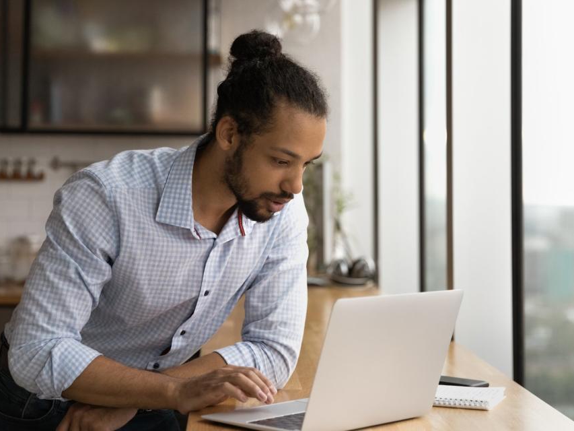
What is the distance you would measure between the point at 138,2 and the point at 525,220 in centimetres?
237

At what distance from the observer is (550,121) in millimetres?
2037

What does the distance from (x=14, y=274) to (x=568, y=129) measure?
2931mm

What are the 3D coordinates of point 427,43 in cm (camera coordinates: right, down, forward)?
(66, -81, 358)

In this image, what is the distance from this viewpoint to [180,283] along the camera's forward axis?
1563mm

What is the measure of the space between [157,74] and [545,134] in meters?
2.25

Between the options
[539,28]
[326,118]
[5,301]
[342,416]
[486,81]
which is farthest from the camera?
[5,301]

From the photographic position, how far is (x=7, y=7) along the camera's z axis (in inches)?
144

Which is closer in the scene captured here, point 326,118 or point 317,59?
point 326,118

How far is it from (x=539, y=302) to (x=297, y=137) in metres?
1.06

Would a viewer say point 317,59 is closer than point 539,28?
No

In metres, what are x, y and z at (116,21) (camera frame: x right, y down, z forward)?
(-0.85, -0.97, 3.77)

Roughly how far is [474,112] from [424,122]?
3.46ft

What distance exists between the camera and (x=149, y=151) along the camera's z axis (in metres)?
1.66

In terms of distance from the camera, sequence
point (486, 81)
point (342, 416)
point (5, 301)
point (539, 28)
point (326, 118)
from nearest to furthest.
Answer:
point (342, 416)
point (326, 118)
point (539, 28)
point (486, 81)
point (5, 301)

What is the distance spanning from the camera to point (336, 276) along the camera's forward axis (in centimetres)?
364

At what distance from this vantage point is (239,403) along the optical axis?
57.2 inches

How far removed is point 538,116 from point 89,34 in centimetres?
244

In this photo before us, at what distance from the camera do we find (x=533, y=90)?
2160mm

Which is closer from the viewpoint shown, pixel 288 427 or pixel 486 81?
pixel 288 427

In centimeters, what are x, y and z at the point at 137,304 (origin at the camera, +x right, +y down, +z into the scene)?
(-31, 19, 157)

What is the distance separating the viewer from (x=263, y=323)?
1.60m

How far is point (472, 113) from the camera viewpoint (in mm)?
2567
